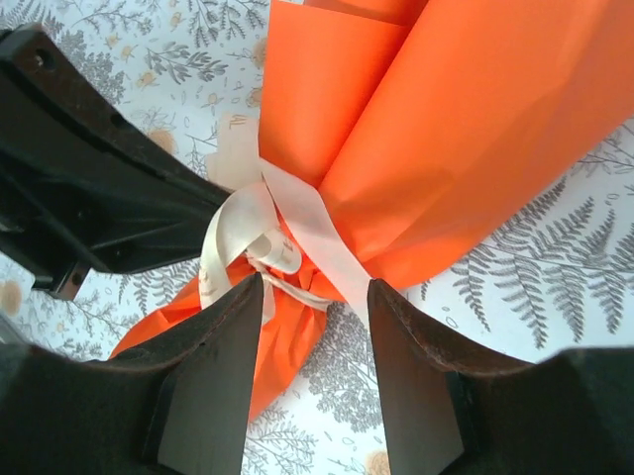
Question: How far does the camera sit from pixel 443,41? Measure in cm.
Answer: 16.9 cm

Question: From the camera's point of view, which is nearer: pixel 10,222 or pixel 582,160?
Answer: Pixel 10,222

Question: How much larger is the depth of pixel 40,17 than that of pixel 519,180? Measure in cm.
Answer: 27.0 cm

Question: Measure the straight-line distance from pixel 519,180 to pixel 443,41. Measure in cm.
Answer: 8.0 cm

